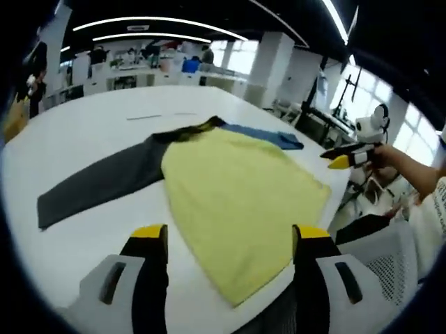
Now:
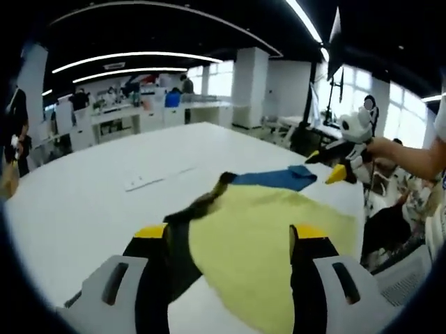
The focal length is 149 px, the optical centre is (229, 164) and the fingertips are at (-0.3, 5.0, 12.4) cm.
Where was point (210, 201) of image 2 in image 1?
[195, 132]
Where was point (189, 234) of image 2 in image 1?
[167, 150]
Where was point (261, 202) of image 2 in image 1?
[242, 145]
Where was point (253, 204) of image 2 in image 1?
[234, 145]
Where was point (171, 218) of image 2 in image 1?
[156, 136]
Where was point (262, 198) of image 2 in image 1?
[243, 143]
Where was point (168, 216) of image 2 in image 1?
[154, 133]
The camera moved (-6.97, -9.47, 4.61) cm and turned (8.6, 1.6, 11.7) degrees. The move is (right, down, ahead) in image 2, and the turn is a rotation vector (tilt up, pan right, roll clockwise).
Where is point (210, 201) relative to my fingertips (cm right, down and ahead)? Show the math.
Same point in image 1: (195, 132)
Lens distortion: too large to triangulate
Depth by eye ~ 35.2 cm
Right of the camera ~ -4.7 cm
Down from the camera ~ 9.1 cm
Offset = (right, down, depth) - fingertips = (-4.7, 9.1, 35.2) - (-0.3, 5.0, 12.4) = (-4.4, 4.1, 22.8) cm
Between the fingers? no
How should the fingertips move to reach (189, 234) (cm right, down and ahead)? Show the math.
Same point in image 1: (167, 150)
Lens distortion: too large to triangulate
Depth by eye ~ 26.4 cm
Right of the camera ~ -8.0 cm
Down from the camera ~ 14.1 cm
Offset = (right, down, depth) - fingertips = (-8.0, 14.1, 26.4) - (-0.3, 5.0, 12.4) = (-7.7, 9.1, 14.0) cm
Between the fingers? no
